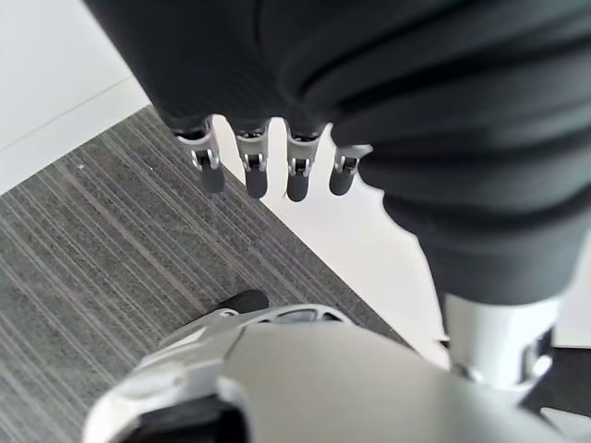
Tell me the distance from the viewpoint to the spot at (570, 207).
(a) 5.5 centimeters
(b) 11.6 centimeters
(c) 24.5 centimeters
a
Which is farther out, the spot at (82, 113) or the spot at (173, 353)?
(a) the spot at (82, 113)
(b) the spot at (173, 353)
a
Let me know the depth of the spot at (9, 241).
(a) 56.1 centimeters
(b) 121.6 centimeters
a
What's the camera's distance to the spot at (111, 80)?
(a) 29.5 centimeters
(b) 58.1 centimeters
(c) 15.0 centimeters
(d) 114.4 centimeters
b
